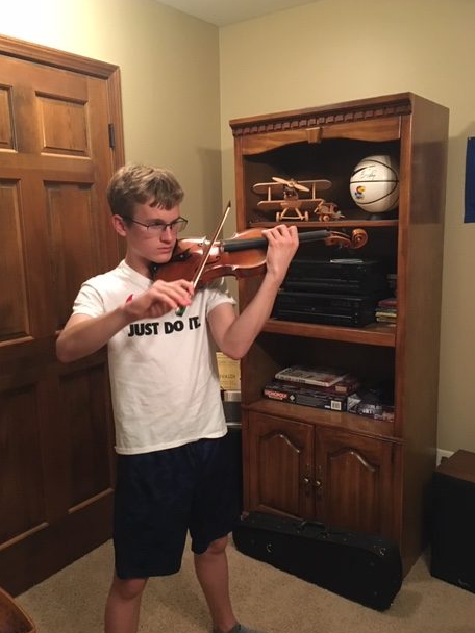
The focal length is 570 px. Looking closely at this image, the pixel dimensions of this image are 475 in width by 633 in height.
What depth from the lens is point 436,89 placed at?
2303mm

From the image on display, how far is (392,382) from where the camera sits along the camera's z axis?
250 centimetres

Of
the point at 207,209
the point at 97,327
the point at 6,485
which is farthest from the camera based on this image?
the point at 207,209

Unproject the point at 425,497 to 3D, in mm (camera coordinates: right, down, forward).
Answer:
(773, 743, 2361)

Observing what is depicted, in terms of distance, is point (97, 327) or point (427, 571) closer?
point (97, 327)

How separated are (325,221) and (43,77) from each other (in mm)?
1171

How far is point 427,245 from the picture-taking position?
2.17m

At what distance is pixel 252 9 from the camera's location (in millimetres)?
2658

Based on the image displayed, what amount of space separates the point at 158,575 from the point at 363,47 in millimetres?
2204

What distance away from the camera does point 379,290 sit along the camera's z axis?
2300mm

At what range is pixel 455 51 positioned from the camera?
2240 mm

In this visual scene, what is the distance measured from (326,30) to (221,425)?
1881 mm

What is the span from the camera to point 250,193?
2426 mm

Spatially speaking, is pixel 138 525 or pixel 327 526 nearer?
pixel 138 525

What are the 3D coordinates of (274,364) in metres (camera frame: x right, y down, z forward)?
(0.17, 0.22, 2.64)

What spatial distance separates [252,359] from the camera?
8.17ft

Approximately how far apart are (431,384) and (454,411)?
0.67 feet

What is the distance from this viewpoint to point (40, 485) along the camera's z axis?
7.36 ft

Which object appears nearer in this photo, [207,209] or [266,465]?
[266,465]

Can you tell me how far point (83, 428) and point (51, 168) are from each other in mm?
1062

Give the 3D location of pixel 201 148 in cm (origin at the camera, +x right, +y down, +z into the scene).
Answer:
(-18, -85, 289)

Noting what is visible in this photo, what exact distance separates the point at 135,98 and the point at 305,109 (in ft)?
2.67

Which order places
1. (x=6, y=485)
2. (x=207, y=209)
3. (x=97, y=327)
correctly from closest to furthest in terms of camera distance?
(x=97, y=327)
(x=6, y=485)
(x=207, y=209)
